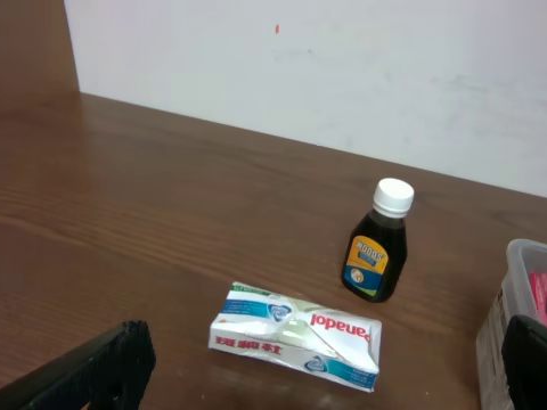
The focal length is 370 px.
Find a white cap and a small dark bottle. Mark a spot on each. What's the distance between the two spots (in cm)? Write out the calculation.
White cap: pixel (391, 199), depth ≈ 29.0 cm
Small dark bottle: pixel (376, 255), depth ≈ 31.4 cm
Gap across the image ≈ 4.8 cm
Depth gap = 31.4 − 29.0 = 2.4 cm
Total distance = √(gap across the image² + depth gap²) = √(4.8² + 2.4²) = 5.4 cm
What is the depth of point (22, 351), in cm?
25.2
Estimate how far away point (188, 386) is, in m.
0.249
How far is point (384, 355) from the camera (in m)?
0.295
